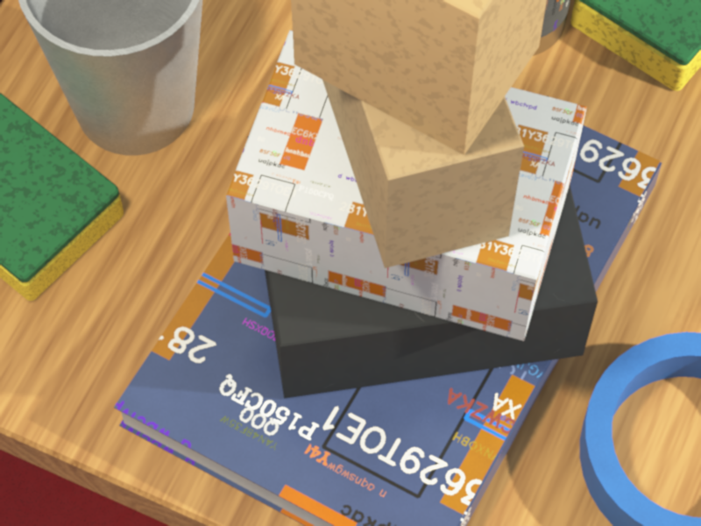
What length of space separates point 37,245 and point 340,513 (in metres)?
0.188

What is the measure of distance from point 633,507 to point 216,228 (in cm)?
23.8

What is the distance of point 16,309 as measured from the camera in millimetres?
862

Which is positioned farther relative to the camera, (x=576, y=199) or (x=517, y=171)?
(x=576, y=199)

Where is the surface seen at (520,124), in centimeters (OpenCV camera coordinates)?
(6.8, -5.6, 74.6)

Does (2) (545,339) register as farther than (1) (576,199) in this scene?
No

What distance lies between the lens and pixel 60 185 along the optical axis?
862 mm

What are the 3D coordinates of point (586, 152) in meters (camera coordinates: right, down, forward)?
(0.112, -0.052, 0.874)

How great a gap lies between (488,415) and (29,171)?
0.243 m

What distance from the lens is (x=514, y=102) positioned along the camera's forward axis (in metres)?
0.751

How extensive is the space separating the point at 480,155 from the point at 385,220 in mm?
48

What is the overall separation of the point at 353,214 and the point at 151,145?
195 millimetres

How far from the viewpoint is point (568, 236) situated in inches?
31.09

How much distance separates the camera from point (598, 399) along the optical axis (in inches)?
32.10

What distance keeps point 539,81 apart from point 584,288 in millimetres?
173

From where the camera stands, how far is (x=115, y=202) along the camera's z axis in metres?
0.867

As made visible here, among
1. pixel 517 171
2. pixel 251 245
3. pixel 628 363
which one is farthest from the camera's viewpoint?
pixel 628 363

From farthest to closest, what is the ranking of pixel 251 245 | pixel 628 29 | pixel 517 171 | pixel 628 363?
pixel 628 29 > pixel 628 363 > pixel 251 245 > pixel 517 171

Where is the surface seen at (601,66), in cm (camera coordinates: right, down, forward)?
(12.5, -9.8, 92.3)

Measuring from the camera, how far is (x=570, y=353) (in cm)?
82.2

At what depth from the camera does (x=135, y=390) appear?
2.687 feet

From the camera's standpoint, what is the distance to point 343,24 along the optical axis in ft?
2.070

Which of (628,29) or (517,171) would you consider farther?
(628,29)
